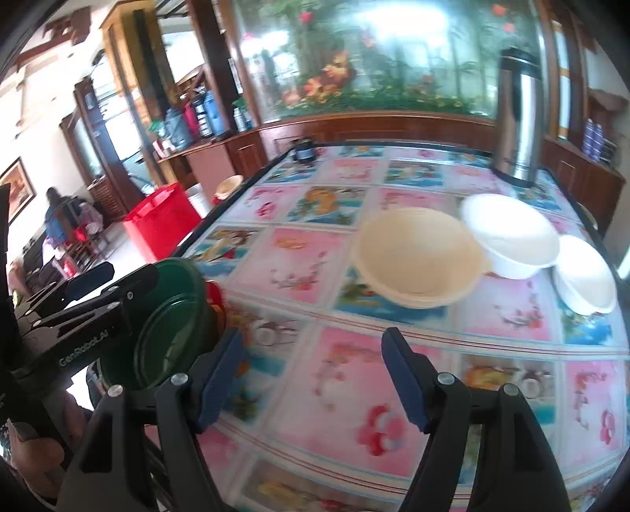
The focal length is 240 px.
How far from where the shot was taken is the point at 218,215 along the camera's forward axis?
49.4cm

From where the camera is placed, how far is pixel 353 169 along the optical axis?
1.688 ft

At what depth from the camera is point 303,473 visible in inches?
5.73

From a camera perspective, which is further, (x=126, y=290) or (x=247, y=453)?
(x=247, y=453)

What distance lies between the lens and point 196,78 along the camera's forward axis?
1336 millimetres

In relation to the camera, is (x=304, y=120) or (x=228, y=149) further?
(x=228, y=149)

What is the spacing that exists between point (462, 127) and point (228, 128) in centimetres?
143.0

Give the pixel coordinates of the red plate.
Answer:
(214, 299)

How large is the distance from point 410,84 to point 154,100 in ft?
6.42

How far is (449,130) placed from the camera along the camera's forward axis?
3.126ft

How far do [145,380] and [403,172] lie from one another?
0.58 meters

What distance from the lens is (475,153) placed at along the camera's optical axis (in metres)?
0.49

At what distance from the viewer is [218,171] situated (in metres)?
1.50

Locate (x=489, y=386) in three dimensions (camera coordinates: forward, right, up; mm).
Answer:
(159, 162, -110)

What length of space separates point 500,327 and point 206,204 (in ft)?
6.47

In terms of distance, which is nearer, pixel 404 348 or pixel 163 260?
pixel 404 348

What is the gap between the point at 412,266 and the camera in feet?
0.93

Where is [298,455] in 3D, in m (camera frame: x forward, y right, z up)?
(0.158, -0.012, -0.158)
